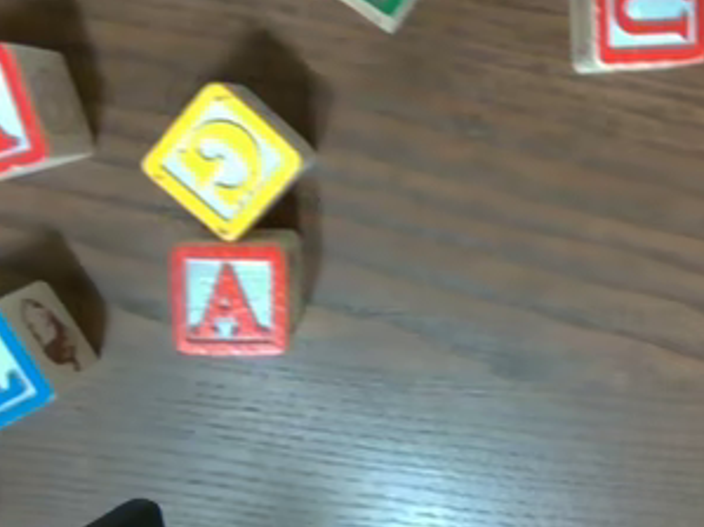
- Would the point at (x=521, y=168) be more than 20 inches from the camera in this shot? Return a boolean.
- False
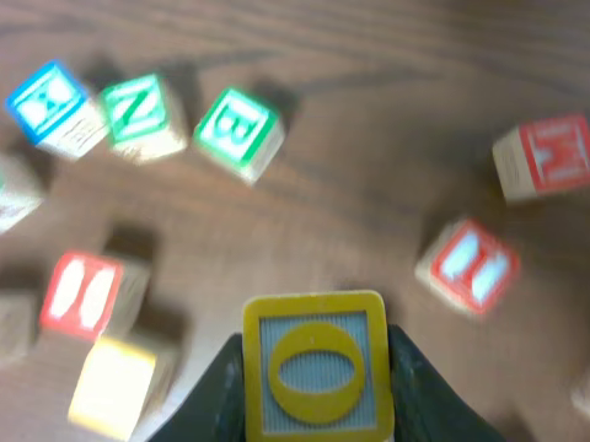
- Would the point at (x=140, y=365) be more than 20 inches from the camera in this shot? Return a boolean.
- False
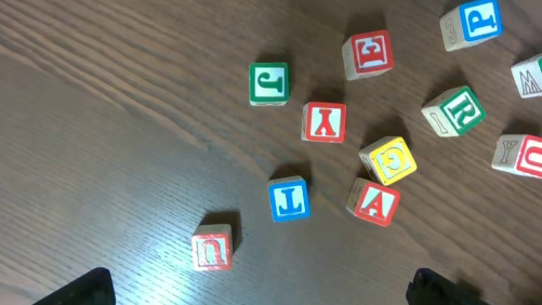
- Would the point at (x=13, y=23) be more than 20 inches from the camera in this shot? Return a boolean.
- False
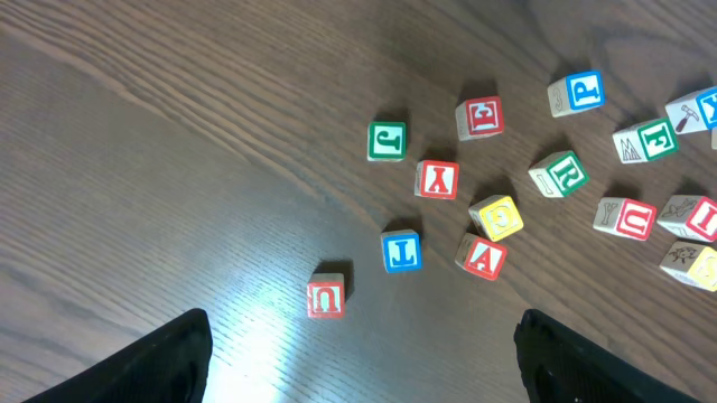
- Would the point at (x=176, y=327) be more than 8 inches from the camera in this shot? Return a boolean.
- False
